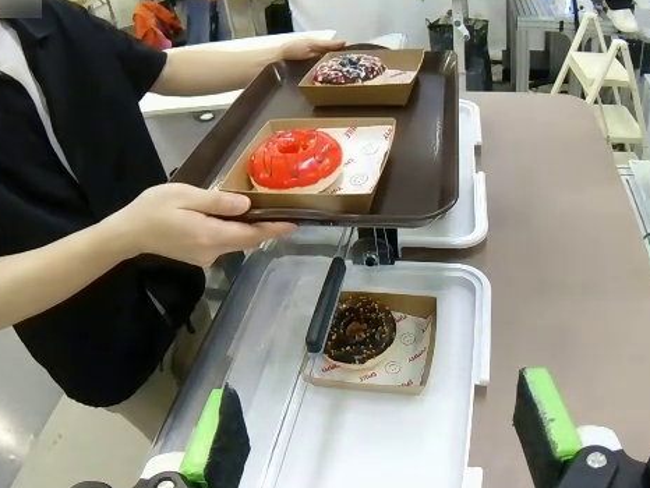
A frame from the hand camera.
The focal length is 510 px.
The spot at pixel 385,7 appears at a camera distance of 281.6 centimeters.
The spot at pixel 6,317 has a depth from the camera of 41.1 centimeters.
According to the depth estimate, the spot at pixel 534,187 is 77.9 centimeters from the camera.
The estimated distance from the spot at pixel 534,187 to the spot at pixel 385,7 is 243.5 centimeters.
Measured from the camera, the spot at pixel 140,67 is 66.5 centimeters away.
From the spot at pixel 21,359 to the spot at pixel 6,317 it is 175.5 centimeters.
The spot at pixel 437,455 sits 46.5 centimeters from the camera.
